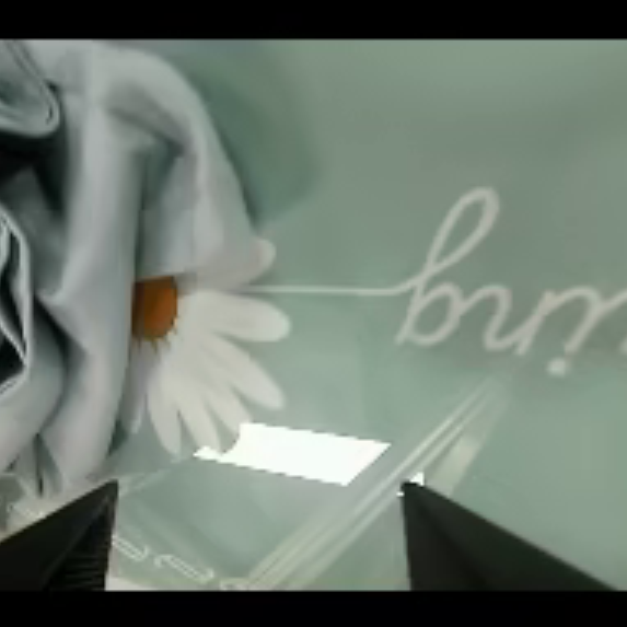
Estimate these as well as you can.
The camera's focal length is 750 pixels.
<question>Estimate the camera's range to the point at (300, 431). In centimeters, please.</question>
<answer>roughly 24.6 cm</answer>
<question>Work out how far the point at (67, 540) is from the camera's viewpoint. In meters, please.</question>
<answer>roughly 0.150 m</answer>
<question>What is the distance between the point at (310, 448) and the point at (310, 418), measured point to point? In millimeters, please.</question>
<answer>roughly 12 mm</answer>
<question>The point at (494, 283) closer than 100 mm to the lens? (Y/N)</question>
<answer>N</answer>
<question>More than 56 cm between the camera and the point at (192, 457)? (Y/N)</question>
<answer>N</answer>
